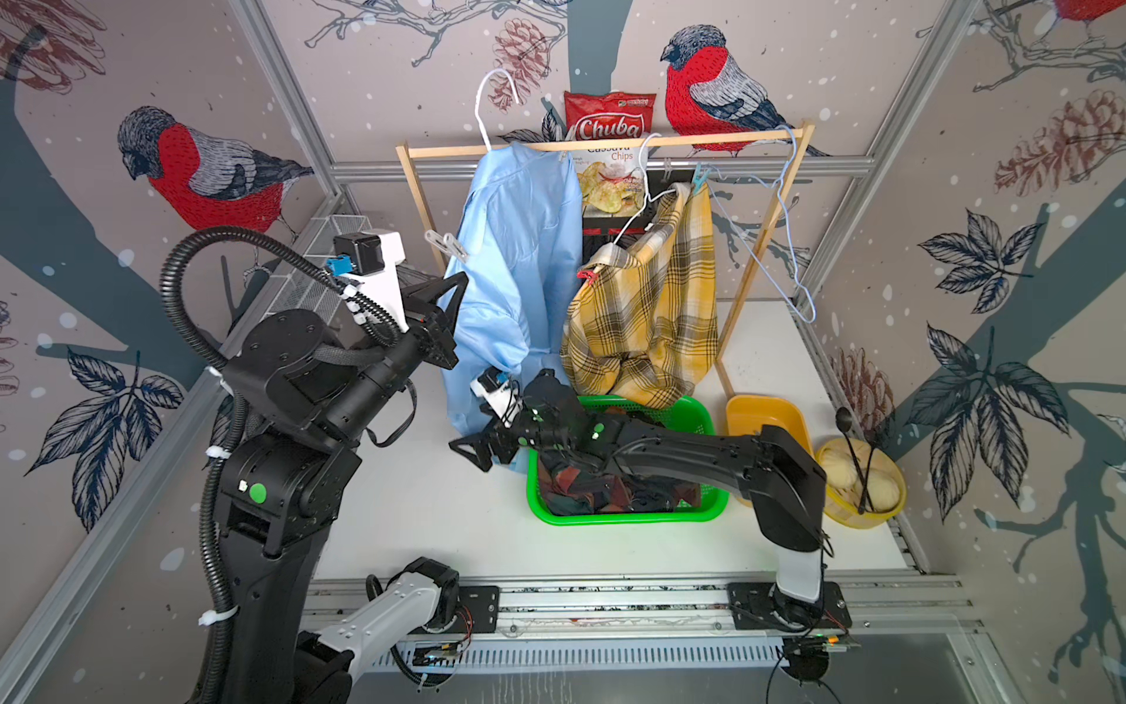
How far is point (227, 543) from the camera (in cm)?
33.4
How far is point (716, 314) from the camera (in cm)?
99.4
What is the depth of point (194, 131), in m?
0.64
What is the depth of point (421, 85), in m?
0.82
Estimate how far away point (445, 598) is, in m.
0.66
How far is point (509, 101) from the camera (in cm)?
87.5
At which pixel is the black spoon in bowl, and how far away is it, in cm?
(844, 422), 89.9 cm
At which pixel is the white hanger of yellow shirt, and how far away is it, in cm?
(624, 231), 70.3 cm
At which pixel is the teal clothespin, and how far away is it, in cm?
(699, 181), 79.3 cm
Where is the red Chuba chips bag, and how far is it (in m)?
(611, 115), 0.856 m
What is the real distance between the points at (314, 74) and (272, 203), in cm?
25.9
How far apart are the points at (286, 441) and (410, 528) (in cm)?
71.3
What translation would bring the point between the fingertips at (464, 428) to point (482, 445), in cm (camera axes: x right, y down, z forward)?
5.0, 0.7, -8.9
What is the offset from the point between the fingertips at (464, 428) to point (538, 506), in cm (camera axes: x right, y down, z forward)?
12.1, 15.5, 5.8
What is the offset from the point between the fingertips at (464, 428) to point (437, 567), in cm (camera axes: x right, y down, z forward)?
-2.9, 20.9, -5.3
